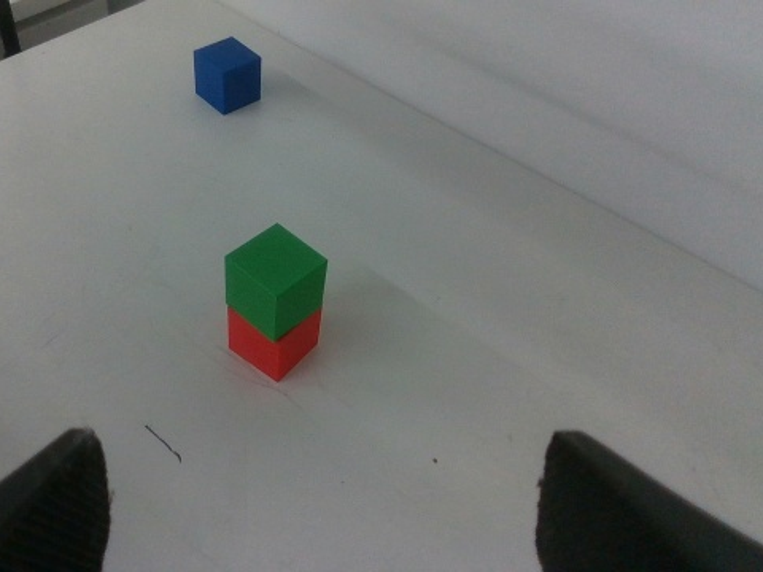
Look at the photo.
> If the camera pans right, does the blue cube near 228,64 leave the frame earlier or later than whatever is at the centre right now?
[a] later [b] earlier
b
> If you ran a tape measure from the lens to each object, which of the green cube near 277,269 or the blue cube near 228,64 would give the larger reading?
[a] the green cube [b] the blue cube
b
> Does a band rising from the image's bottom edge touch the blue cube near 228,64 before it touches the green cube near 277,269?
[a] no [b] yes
a
